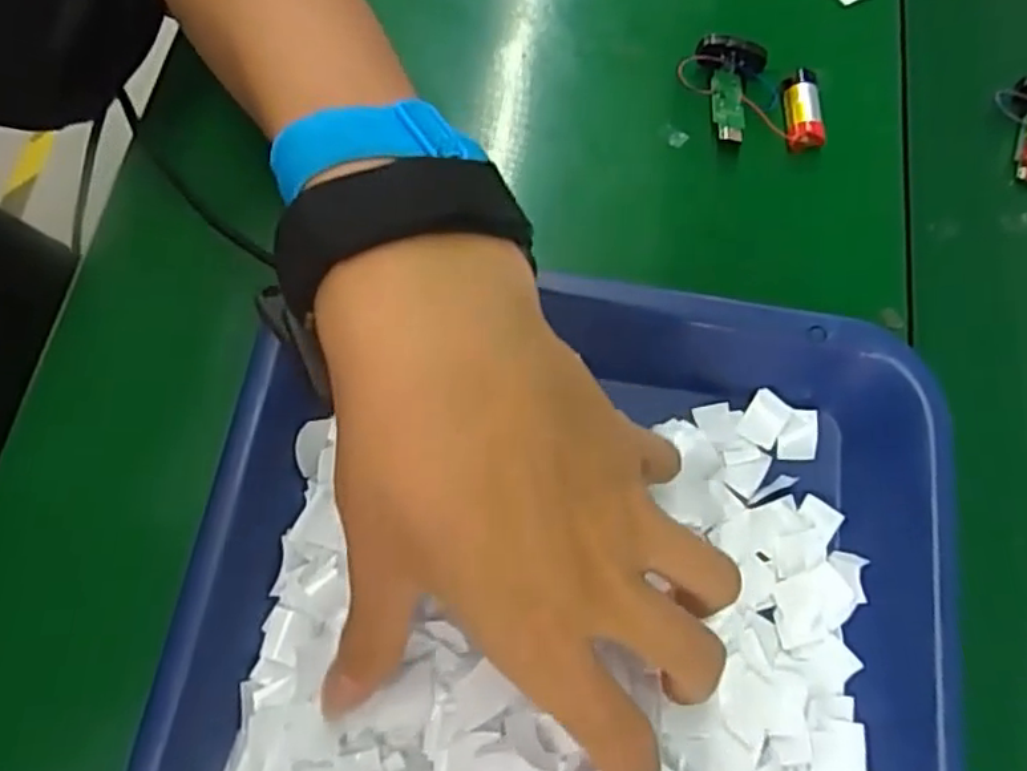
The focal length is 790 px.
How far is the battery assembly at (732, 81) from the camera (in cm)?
36.3
